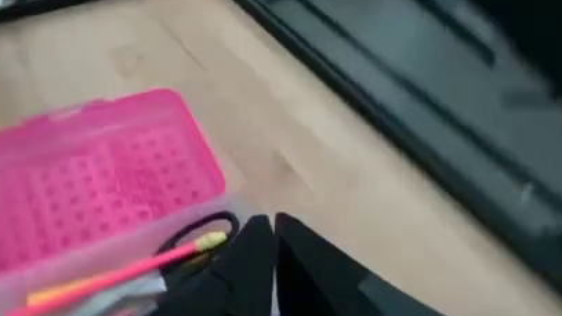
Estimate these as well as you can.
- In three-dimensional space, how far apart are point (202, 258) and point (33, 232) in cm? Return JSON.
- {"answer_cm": 13.5}
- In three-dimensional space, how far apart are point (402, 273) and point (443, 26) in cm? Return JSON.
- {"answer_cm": 192.4}
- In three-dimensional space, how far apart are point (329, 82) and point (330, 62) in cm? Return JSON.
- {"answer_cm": 2.4}
